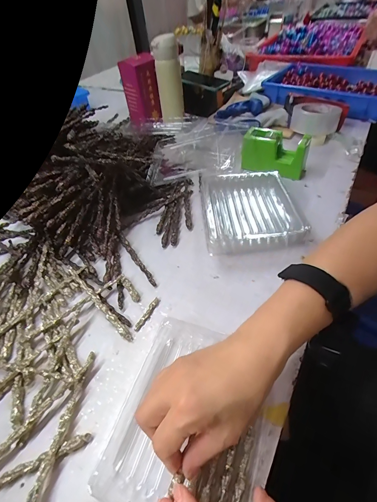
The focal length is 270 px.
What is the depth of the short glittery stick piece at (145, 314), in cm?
38.2
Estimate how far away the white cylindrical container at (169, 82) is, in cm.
68.8
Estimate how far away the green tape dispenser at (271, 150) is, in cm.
58.2
